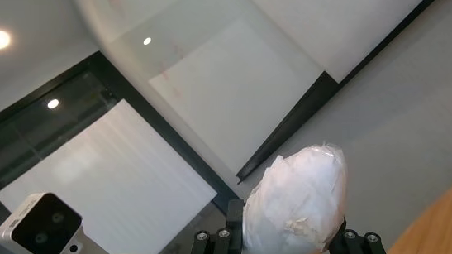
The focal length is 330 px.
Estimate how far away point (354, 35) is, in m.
0.592
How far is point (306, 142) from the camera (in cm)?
104.7
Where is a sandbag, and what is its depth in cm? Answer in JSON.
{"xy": [301, 198], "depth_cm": 13.4}
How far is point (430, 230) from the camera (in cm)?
48.7
